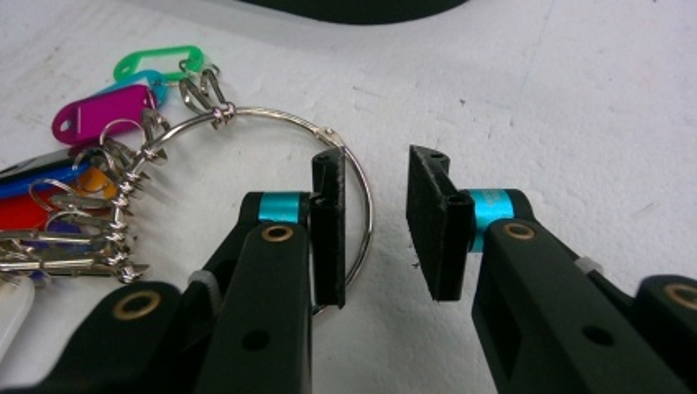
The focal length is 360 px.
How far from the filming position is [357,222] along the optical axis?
12.4 centimetres

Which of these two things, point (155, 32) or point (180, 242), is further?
point (155, 32)

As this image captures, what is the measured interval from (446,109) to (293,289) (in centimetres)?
10.9

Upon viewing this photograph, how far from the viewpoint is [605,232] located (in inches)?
4.45

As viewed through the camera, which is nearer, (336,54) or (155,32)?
(336,54)

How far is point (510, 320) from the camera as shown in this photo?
6.4 cm

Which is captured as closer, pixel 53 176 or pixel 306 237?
pixel 306 237

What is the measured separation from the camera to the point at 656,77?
0.459 feet

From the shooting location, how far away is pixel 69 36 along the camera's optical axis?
0.650ft

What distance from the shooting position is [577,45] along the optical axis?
153 millimetres

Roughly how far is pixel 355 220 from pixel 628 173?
9.5 centimetres

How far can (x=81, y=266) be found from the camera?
0.106 m

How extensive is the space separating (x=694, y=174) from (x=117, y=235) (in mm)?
189

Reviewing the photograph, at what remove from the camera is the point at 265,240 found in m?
0.073

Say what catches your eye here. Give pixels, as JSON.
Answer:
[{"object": "ring", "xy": [263, 114]}]

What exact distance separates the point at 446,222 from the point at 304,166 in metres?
0.074

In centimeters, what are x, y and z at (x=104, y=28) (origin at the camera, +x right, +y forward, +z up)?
(-13.6, 19.8, 9.4)

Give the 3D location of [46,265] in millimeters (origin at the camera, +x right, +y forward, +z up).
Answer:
(-91, 107, -21)
